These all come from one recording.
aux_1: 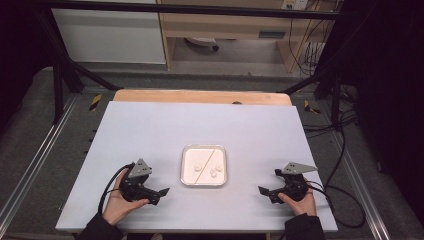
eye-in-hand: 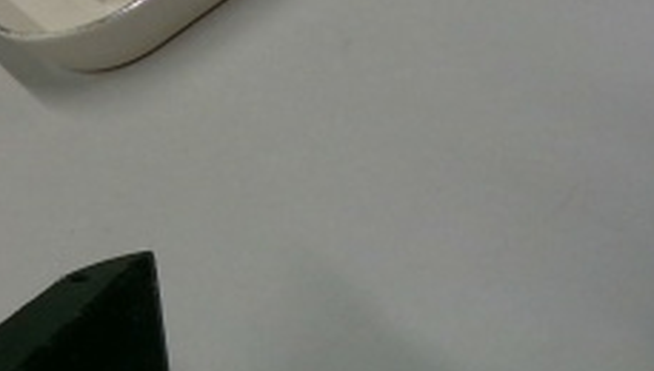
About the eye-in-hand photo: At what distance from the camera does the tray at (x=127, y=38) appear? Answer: about 18.1 cm
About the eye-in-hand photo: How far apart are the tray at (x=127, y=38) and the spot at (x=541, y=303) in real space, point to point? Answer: about 13.3 cm
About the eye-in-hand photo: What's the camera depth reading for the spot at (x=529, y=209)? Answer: about 12.4 cm
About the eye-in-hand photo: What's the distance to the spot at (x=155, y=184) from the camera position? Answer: about 15.7 cm
